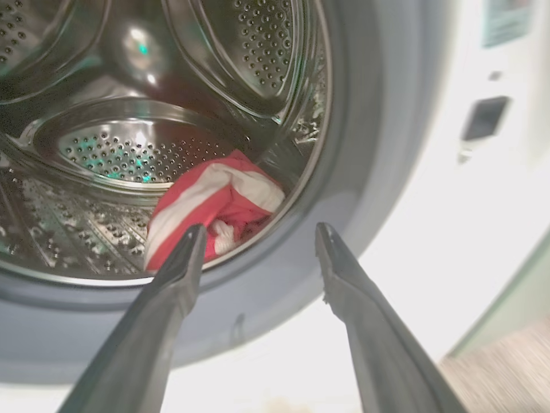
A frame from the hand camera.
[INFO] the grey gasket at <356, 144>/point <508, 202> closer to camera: the grey gasket at <356, 144>
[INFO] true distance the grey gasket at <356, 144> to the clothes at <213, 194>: 22.3 cm
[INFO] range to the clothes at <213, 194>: 33.3 cm
